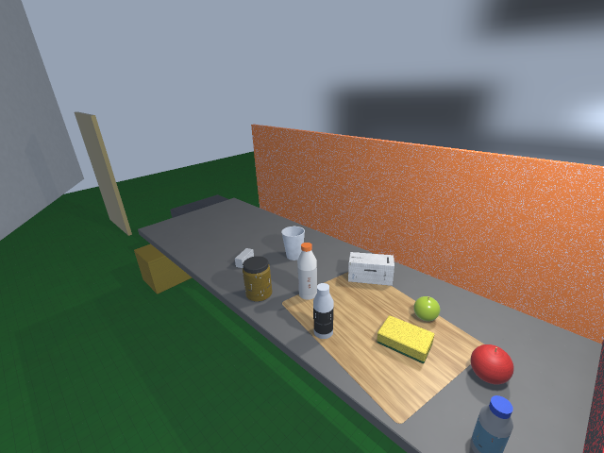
checking depth order, the cup near (x=293, y=242) or the bottle near (x=307, y=272) nearer the camera?
Answer:
the bottle
What's the z-distance of the jar near (x=257, y=278) from the camera?
Answer:
873 millimeters
I'd like to know the distance between the cup near (x=293, y=242) and the jar near (x=257, y=278).
Answer:
237 millimeters
Nearer to camera: the surface at (x=128, y=414), or the surface at (x=304, y=260)?
Answer:
the surface at (x=304, y=260)
Depth to the box near (x=371, y=268), please.
Answer:
947 millimeters
What's the range from the camera to the surface at (x=533, y=445)?
Answer:
541 millimeters
I need to know which is nearer the camera, the surface at (x=324, y=335) or the surface at (x=460, y=260).
Answer:
the surface at (x=324, y=335)
i need the depth for the surface at (x=274, y=269)
Answer:
1065 millimeters
